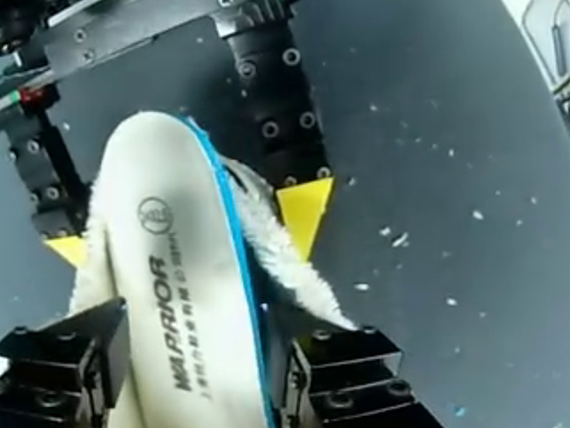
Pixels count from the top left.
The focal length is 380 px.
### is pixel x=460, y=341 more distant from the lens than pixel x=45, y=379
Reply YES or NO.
YES

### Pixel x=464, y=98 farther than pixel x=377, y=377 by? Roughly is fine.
roughly 72 millimeters

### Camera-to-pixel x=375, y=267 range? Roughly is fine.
roughly 154 millimeters

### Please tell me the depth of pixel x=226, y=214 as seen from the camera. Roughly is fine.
roughly 113 millimeters

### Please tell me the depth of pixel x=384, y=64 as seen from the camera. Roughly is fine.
roughly 159 millimeters

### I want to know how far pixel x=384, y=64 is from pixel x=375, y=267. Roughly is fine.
roughly 89 millimeters

